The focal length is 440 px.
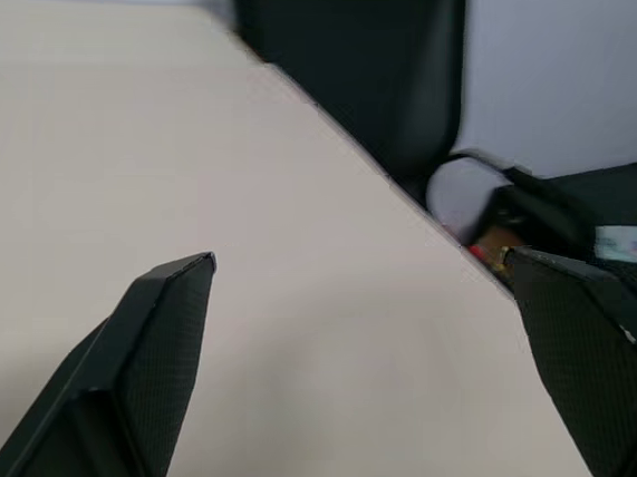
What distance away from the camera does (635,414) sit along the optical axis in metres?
0.065

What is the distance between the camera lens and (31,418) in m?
0.056

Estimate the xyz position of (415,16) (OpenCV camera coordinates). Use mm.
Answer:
(175, -402, 780)

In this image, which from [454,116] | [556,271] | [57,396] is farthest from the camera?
[454,116]

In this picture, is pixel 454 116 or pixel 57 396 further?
pixel 454 116

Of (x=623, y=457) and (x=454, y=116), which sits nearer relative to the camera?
(x=623, y=457)

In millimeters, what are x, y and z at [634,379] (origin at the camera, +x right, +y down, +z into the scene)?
(46, 21, 65)

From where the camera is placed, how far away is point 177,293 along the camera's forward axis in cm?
7.9

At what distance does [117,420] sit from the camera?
2.41 inches

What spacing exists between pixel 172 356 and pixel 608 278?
0.078m

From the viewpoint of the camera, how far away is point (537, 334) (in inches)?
3.60

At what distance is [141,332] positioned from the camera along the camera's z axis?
0.066 m

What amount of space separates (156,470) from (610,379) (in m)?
0.073

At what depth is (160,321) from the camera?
7.1 cm

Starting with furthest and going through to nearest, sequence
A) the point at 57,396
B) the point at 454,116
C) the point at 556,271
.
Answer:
1. the point at 454,116
2. the point at 556,271
3. the point at 57,396

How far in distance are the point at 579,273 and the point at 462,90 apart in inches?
33.53

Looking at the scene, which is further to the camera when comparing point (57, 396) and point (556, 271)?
point (556, 271)

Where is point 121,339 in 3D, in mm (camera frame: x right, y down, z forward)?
(-29, 15, 65)

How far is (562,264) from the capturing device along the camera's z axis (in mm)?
85

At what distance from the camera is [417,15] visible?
781 mm

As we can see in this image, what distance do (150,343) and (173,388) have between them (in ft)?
0.048

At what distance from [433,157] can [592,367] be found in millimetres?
851
